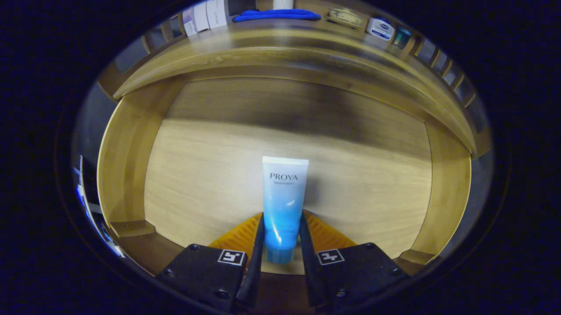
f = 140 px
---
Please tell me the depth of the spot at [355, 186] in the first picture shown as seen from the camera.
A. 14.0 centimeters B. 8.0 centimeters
A.
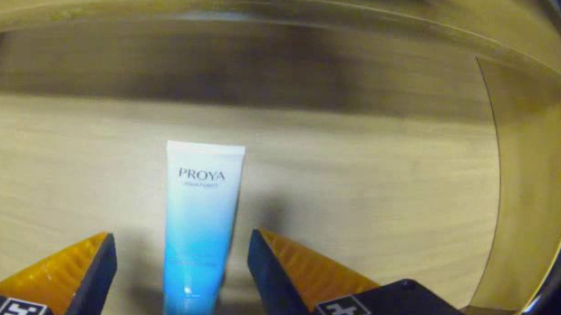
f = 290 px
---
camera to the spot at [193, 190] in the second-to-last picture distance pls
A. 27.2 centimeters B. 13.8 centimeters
B.
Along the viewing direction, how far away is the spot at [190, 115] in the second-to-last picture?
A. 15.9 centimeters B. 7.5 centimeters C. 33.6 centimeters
A.
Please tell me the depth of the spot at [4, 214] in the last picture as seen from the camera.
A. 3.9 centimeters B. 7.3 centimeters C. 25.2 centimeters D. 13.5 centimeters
D.
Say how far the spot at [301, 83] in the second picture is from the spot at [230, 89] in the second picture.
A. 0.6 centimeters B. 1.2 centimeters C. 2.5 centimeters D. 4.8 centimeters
D.
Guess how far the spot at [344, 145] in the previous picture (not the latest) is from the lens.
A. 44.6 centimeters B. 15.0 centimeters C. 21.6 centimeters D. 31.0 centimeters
B.
